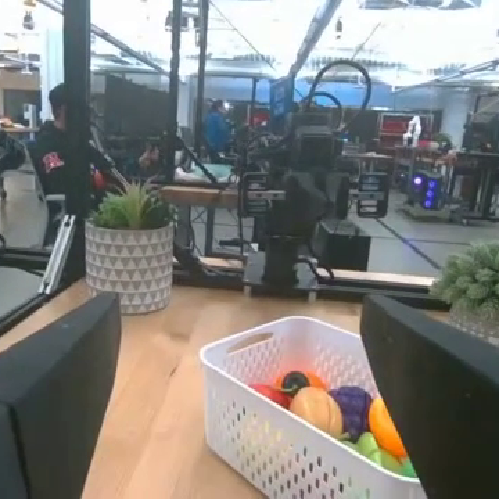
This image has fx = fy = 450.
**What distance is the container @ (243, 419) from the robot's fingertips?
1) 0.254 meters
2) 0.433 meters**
1) 0.254 meters

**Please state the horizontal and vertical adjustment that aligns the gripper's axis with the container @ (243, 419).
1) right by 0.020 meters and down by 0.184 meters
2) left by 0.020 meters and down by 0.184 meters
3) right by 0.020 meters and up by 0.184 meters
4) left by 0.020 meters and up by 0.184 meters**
1) right by 0.020 meters and down by 0.184 meters

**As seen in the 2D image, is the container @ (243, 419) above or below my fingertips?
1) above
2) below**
2) below

